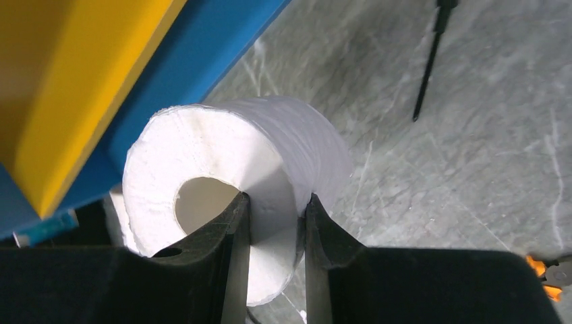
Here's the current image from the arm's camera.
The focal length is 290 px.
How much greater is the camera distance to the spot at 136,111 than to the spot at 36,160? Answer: approximately 8.8 centimeters
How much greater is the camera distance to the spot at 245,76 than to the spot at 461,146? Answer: approximately 8.0 centimeters
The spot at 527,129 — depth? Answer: approximately 25.3 centimeters
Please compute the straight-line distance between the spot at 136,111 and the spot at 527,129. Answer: approximately 48.6 centimeters
